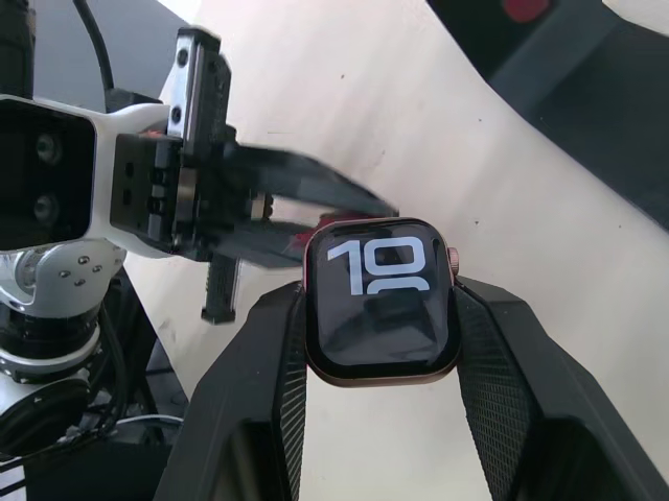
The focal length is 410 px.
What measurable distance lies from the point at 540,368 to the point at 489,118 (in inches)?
6.88

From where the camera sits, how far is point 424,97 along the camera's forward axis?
24.3 cm

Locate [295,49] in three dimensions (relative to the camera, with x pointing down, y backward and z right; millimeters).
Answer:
(-185, -378, -36)

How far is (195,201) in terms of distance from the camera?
0.152 meters

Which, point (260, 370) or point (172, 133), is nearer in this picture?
point (260, 370)

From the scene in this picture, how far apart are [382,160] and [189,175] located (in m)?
0.136

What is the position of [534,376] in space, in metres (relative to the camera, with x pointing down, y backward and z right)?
(0.019, -0.061, 0.030)

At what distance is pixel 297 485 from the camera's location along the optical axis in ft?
0.226

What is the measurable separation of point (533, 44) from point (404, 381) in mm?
171

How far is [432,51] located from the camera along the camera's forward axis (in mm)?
251

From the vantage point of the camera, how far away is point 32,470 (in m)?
0.279

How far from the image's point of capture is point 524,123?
7.63 inches

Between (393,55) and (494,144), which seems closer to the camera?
(494,144)

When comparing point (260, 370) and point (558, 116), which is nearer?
point (260, 370)

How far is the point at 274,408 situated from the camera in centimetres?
5.9

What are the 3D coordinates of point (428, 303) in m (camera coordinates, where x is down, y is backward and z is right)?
(0.012, -0.091, 0.021)

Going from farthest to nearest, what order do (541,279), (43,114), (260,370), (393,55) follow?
(393,55) → (541,279) → (43,114) → (260,370)

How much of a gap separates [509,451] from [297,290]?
52 mm

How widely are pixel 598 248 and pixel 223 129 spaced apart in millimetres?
151

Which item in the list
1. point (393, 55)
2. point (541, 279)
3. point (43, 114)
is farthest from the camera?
point (393, 55)

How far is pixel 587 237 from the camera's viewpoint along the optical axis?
159mm

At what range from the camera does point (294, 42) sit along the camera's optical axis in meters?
0.382
